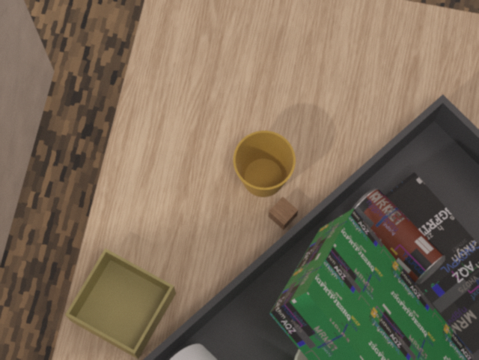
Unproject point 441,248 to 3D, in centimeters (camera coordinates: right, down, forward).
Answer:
(27.5, 9.3, 147.1)

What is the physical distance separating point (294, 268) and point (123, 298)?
239 mm

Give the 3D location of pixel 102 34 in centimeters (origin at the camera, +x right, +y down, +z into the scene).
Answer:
(-28.6, -30.4, 226.8)

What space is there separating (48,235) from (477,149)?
0.965 m

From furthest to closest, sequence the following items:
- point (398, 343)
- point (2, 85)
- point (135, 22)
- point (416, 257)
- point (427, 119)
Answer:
point (135, 22) > point (2, 85) > point (427, 119) > point (416, 257) > point (398, 343)

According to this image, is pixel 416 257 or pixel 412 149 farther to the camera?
pixel 412 149

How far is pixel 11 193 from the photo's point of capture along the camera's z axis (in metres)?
2.103

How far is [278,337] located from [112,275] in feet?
0.797

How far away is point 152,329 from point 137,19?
0.992 metres

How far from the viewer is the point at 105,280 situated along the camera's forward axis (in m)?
1.490

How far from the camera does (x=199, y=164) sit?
154.3 cm

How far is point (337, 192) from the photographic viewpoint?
1452 mm

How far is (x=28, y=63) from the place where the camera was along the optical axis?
2039 millimetres

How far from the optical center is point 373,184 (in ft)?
5.021

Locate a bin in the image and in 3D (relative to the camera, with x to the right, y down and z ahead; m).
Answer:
(121, 303), at (-0.161, 0.169, 1.481)

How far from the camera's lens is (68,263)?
6.963ft

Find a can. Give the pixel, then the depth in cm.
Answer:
(400, 236), 142.4 cm

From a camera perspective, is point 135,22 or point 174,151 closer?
point 174,151

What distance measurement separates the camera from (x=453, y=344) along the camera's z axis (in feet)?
4.390
